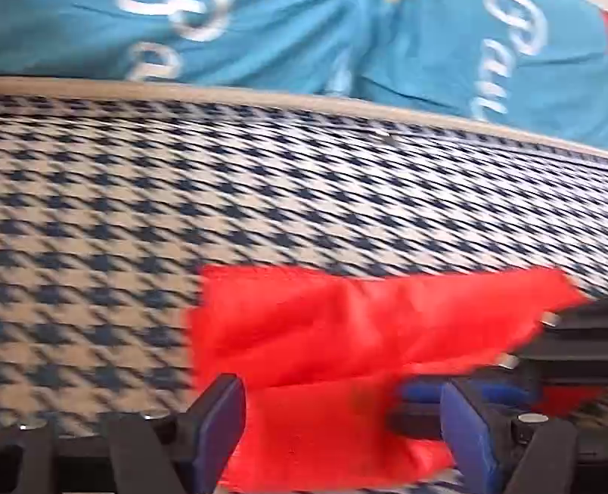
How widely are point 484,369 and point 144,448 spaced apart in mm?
163

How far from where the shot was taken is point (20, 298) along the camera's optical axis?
229 mm

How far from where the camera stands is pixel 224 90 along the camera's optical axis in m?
0.400

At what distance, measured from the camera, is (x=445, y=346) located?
25.3cm

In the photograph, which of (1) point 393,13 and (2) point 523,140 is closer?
(1) point 393,13

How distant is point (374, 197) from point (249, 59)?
149 mm

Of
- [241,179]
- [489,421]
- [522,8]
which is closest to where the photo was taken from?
[489,421]

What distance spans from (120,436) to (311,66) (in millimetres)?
380

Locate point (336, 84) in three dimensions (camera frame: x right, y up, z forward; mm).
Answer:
(26, 131, 441)

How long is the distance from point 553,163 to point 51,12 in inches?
18.58

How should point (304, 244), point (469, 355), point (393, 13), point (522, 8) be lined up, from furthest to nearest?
point (522, 8) > point (393, 13) > point (304, 244) > point (469, 355)

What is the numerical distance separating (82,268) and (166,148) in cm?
12.1

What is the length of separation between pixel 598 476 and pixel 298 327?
0.158 meters

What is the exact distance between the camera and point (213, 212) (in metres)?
0.310

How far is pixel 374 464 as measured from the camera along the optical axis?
212 mm

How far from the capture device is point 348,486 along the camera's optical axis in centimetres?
20.7

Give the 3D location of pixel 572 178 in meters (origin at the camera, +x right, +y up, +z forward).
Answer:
(0.261, 0.068, 0.504)

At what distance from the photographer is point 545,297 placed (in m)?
0.276

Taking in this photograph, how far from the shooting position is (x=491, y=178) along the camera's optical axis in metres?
0.444

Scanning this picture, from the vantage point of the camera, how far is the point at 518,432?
0.100 metres

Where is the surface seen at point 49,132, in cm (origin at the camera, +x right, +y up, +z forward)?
(-16.3, 7.3, 32.8)

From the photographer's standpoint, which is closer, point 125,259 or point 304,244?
point 125,259

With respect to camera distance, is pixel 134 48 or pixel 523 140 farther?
pixel 523 140
